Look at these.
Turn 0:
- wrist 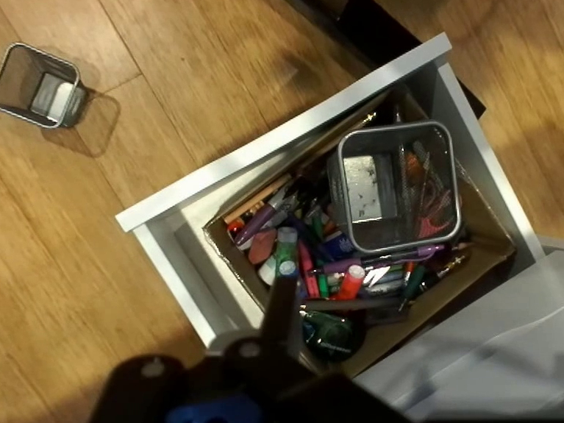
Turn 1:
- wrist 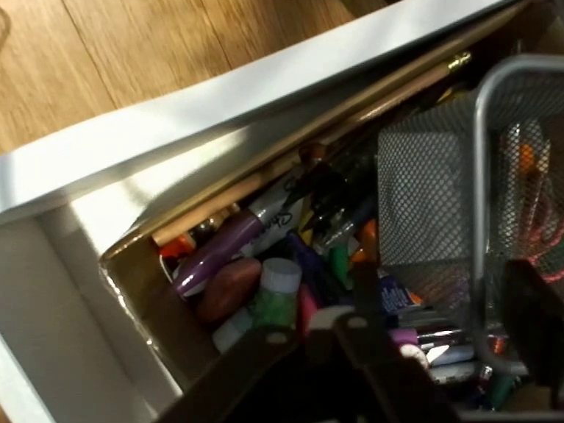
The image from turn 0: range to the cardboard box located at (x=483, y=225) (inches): 21
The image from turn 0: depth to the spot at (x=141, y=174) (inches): 36
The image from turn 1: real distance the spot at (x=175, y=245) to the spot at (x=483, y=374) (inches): 7
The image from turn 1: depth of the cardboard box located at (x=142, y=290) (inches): 9
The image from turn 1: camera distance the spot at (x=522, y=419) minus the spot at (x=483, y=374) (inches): -8
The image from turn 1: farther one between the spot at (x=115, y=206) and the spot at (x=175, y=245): spot at (x=115, y=206)
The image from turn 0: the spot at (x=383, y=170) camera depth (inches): 21
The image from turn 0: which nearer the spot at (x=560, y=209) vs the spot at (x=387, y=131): spot at (x=387, y=131)
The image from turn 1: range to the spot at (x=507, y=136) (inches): 10
